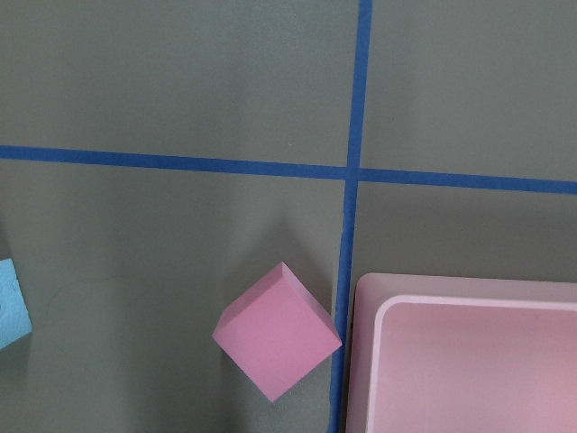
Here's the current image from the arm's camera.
When the spot at pixel (126, 239) and the pink cube at (275, 330) are compared by camera distance, the farther is the spot at pixel (126, 239).
From the spot at pixel (506, 117) to the spot at pixel (126, 239) it is 308mm.
The spot at pixel (130, 152) is at a depth of 316mm.
The real-world distance between the spot at pixel (288, 246) and the spot at pixel (130, 152) is approximately 141mm.
Relative to the camera, the spot at pixel (352, 290) sits at a depth of 328mm.
The camera depth at the spot at pixel (506, 117) is 321mm.
